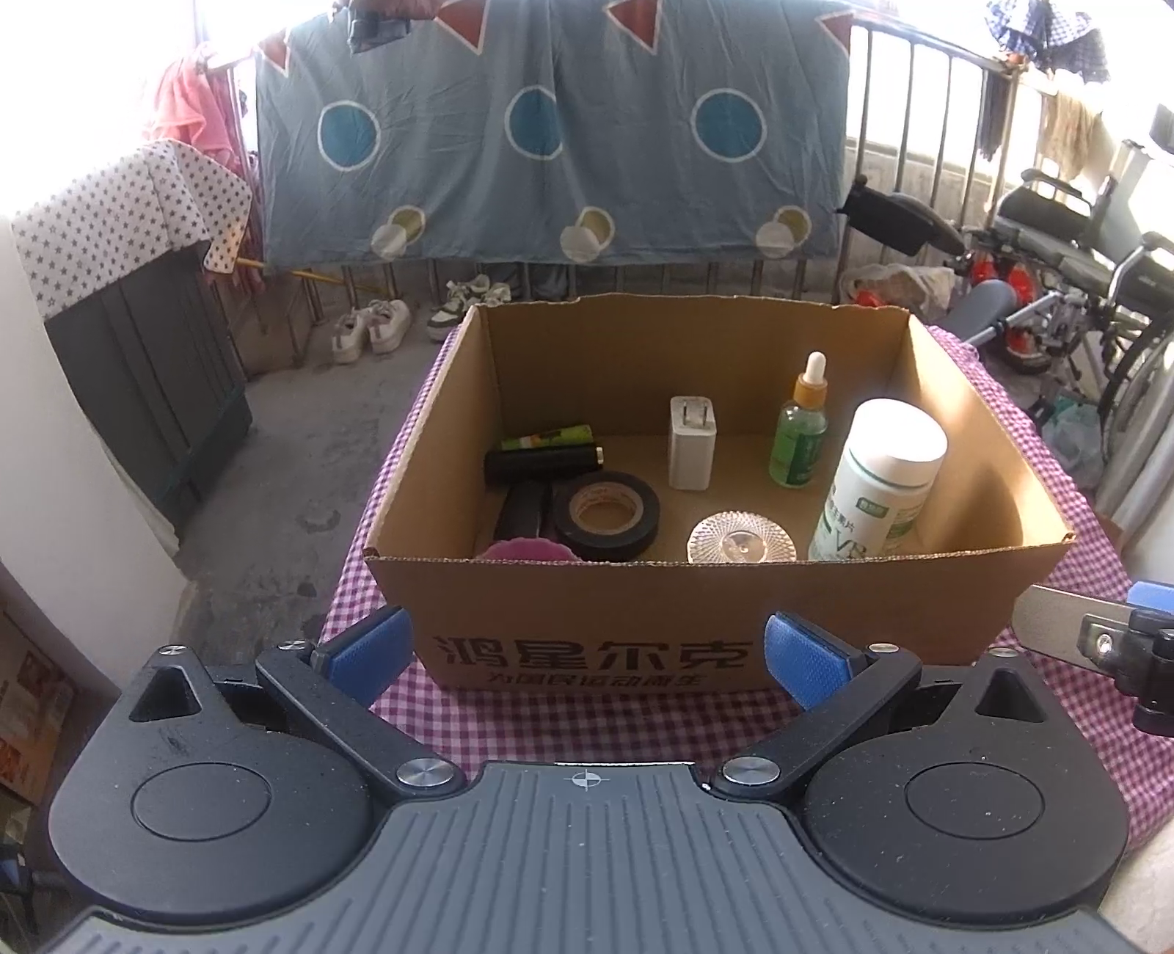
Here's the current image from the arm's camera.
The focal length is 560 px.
What depth does the camera see the blue sheet at in centimetres? No need to be exact.
121 cm

How far away from the viewer does the white pill bottle @ column 877, row 485 sit in centimetres? No need to be exact.
23 cm

Could you tell me the width of the white plug adapter in centimetres? No need to be exact.
3 cm

Sanity check: how long is the white plug adapter really in centimetres? No need to be exact.
6 cm

Could you check which is nearer to the camera, the black tube or the open cardboard box?
The open cardboard box

What's the distance from my viewpoint to the green dropper bottle @ column 800, row 426 in centimetres? No need to be exact.
32 cm

